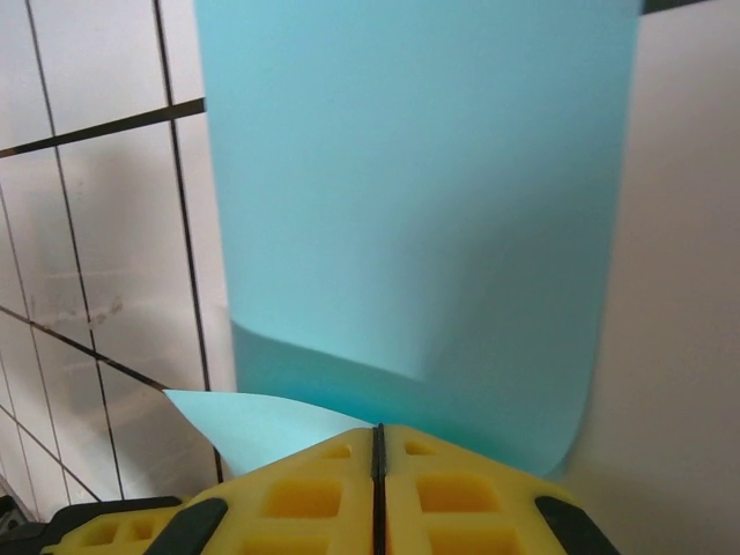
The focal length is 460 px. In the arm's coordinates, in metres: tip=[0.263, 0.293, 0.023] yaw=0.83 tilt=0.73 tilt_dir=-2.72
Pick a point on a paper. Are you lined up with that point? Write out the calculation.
Paper: at (416, 208)
Spot straight below the gripper: (414, 426)
Error right in the image ≈ 0.002 m
Error up in the image ≈ 0.048 m
Image right, in the arm's axes = (cos(yaw), sin(yaw)) = (cos(0.83), sin(0.83)) = (0.675, 0.738)
Image up, in the arm's axes = (-sin(yaw), cos(yaw)) = (-0.738, 0.675)
Move = error right × image right + error up × image up = 0.002 × (0.675, 0.738) + 0.048 × (-0.738, 0.675) = (-0.034, 0.034) m
New position = tip + move = (0.263, 0.293) + (-0.034, 0.034) = (0.229, 0.327) m
Distance to move = √((-0.034)² + 0.034²) = 0.048 m
Lined up (within 0.02 m)? 0.048 ≥ 0.02, so no
